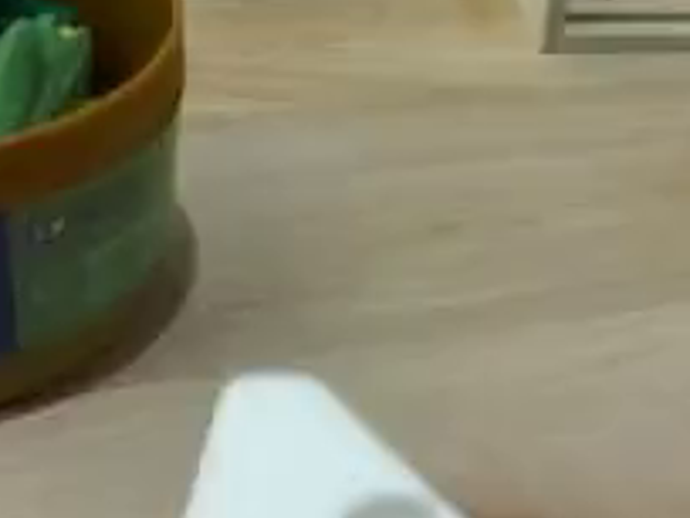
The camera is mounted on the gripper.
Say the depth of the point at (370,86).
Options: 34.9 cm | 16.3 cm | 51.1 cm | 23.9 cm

51.1 cm

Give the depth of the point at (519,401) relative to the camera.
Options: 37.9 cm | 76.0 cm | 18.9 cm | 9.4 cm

37.9 cm

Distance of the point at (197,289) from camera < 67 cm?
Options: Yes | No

Yes

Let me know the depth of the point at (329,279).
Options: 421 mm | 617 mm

421 mm

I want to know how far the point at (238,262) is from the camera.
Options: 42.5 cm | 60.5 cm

42.5 cm

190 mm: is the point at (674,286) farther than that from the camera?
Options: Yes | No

Yes

